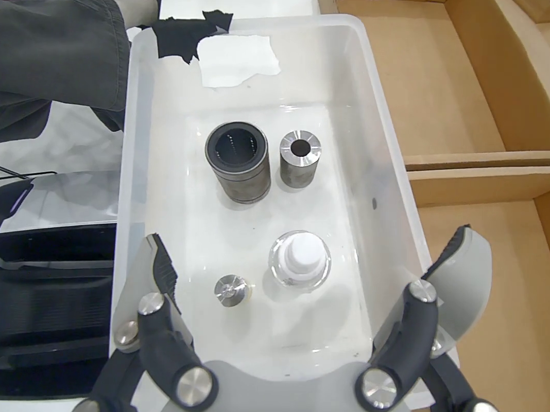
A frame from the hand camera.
Estimate the small metal knob @ (x=231, y=289)'s real width, not how big it looks in the image.
A) 24 mm
B) 11 mm
A) 24 mm
If you stretched a string from the smaller steel cylinder @ (x=299, y=159) straight to the small metal knob @ (x=231, y=289), how long would it be?
A) 124 mm
B) 81 mm
A) 124 mm
